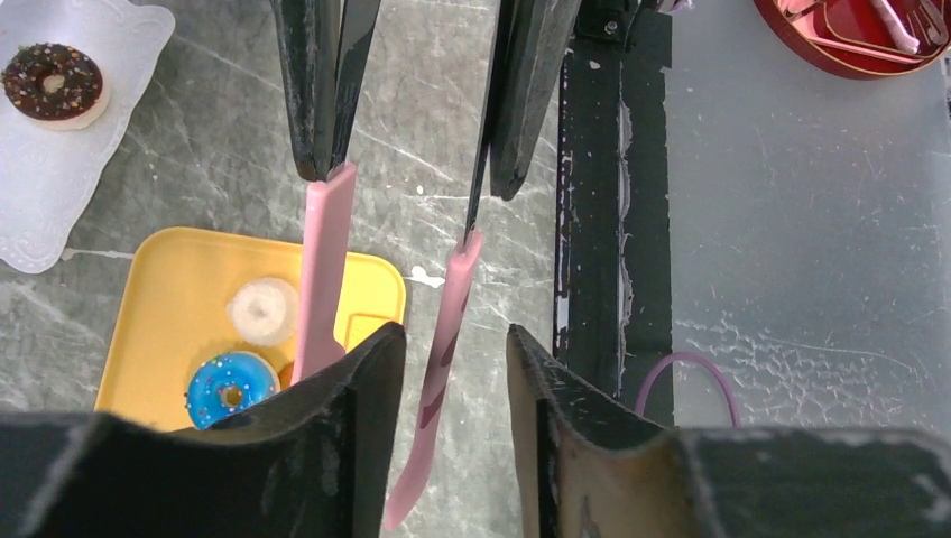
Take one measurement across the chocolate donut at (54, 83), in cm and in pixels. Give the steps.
Physical size ~ 6.5 cm
Edge pixels: (36, 120), (75, 49)
Size in the image = sqrt((75 - 36)**2 + (120 - 49)**2) = 81 px
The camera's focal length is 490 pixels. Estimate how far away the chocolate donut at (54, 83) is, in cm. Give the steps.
Distance from the camera = focal length * physical size / size in the image = 490 * 6.5 / 81 = 39.3 cm
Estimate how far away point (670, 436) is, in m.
0.04
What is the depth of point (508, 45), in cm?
9.8
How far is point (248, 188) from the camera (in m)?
0.43
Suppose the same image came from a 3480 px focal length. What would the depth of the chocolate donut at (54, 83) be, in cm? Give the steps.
Distance from the camera = focal length * physical size / size in the image = 3480 * 6.5 / 81 = 279.3 cm
